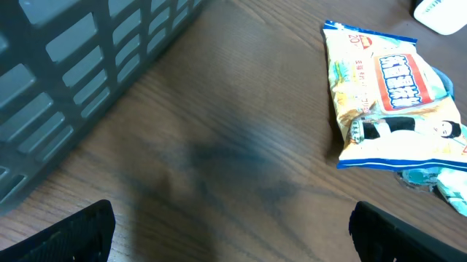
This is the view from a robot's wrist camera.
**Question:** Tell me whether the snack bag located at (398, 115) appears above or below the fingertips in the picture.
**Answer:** above

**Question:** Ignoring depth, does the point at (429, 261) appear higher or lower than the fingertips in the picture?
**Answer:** lower

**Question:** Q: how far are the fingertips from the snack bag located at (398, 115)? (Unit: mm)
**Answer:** around 213 mm

